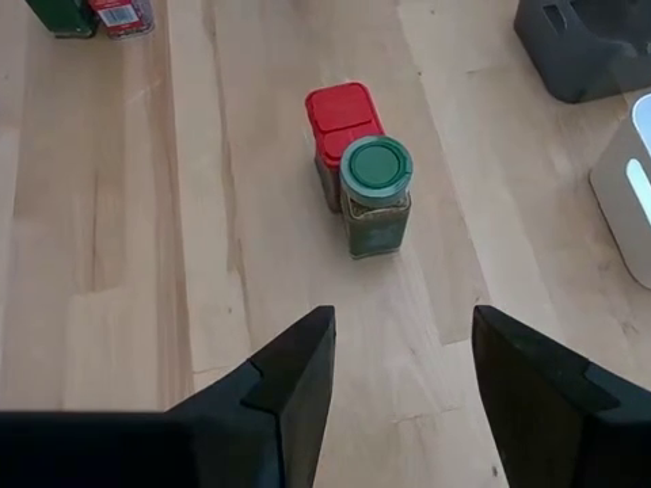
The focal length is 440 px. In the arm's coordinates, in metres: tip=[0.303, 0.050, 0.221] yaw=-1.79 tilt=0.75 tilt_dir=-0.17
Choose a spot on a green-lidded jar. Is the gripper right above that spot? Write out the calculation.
Green-lidded jar: at (376, 160)
Spot straight below the gripper: (392, 389)
Offset right in the picture ≈ -0.008 m
Offset up in the picture ≈ 0.126 m
Picture right, in the arm's axes = (cos(yaw), sin(yaw)) = (cos(-1.79), sin(-1.79)) = (-0.217, -0.976)
Picture up, in the arm's axes = (-sin(yaw), cos(yaw)) = (0.976, -0.217)
Move = offset right × picture right + offset up × picture up = -0.008 × (-0.217, -0.976) + 0.126 × (0.976, -0.217) = (0.125, -0.020) m
Goal = tip + move = (0.303, 0.050) + (0.125, -0.020) = (0.428, 0.030) m
Length of the move = √(0.125² + (-0.020)²) = 0.127 m
Lined up (within 0.02 m)? 0.127 ≥ 0.02, so no
